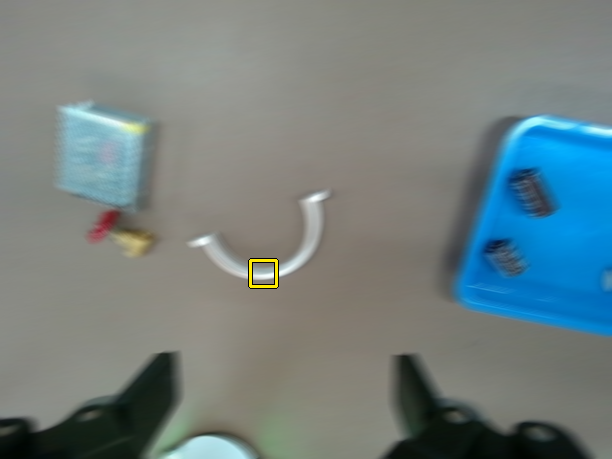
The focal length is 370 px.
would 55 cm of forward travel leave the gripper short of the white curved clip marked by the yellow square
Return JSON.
{"result": false}
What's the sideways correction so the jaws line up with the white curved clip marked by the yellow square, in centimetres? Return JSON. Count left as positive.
{"left_cm": 6}
